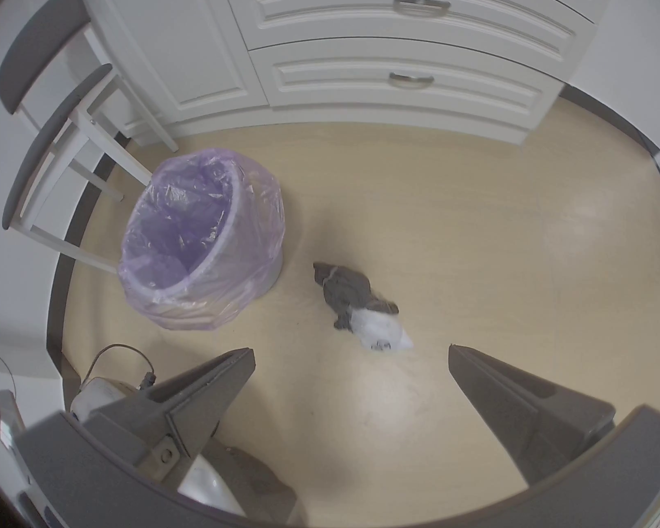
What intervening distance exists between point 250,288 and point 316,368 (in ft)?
0.716

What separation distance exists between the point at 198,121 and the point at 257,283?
72.5cm

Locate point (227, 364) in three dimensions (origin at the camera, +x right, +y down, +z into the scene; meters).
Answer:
(-0.040, 0.039, 0.075)

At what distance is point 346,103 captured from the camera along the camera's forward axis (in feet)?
1.623

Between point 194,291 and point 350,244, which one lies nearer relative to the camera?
point 194,291

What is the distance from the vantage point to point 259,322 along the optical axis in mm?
448

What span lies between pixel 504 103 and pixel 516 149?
19.1 centimetres

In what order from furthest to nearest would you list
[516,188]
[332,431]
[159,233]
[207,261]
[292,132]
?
[292,132], [516,188], [332,431], [159,233], [207,261]

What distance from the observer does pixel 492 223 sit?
1.382ft

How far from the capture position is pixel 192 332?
1.521ft

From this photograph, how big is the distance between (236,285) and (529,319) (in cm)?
58.6

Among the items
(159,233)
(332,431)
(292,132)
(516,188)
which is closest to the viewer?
(159,233)

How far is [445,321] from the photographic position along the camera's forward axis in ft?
1.279

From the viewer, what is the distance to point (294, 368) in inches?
16.26

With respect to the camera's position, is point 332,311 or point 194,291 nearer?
point 194,291

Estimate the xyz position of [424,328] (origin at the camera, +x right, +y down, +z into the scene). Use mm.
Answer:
(187, 132, 394)

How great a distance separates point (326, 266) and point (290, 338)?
0.176m

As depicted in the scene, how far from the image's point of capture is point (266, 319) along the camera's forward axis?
448mm

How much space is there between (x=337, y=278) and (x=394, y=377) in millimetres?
232

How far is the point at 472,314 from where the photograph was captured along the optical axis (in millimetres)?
382

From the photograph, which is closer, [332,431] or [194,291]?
[194,291]

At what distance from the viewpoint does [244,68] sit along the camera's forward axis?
404 millimetres

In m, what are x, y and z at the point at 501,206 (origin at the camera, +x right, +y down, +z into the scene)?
(0.438, -0.142, 0.427)
